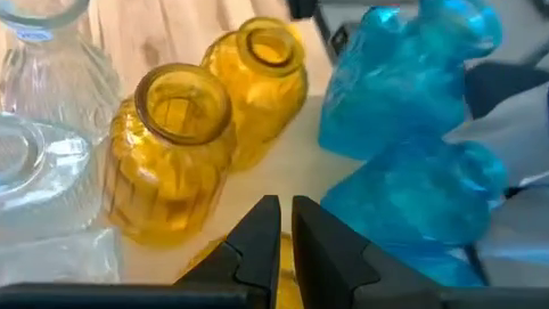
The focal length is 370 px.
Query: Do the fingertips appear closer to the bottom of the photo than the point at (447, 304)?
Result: no
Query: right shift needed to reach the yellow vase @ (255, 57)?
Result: no
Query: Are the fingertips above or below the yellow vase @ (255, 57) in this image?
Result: below
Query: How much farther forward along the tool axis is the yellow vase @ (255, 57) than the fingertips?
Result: roughly 92 mm
